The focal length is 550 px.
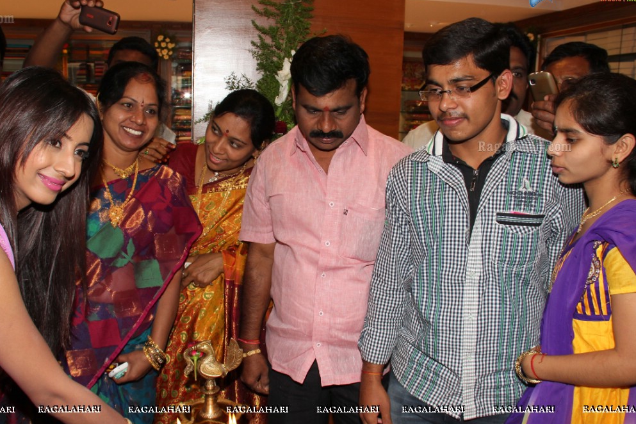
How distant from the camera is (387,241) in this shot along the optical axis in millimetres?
1711

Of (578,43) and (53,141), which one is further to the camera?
(578,43)

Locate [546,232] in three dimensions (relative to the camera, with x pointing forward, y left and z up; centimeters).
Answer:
(155, -63, -6)

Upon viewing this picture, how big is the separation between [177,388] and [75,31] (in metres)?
1.53

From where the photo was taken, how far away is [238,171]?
238 centimetres

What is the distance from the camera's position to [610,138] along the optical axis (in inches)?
56.5

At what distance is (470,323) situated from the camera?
1.52 meters

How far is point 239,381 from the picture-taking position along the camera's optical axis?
7.71 feet

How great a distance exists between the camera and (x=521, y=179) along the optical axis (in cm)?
153

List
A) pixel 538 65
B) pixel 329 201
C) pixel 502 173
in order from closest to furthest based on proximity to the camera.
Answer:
pixel 502 173, pixel 329 201, pixel 538 65

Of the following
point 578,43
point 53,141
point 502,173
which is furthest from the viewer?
point 578,43

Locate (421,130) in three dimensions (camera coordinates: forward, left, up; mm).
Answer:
(3370, -629, 492)

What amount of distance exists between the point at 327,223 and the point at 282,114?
86 cm

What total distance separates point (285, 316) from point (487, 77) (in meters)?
1.01

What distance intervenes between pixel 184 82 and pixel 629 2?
628cm

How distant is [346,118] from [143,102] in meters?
0.76

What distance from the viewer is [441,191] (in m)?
1.58

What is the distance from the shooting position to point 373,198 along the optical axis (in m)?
1.87

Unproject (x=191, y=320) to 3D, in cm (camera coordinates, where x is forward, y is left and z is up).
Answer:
(230, 54, -46)

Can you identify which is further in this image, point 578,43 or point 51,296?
point 578,43

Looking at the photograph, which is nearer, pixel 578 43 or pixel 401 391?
pixel 401 391

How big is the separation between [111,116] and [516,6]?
7.33 m

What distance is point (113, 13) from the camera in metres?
2.06
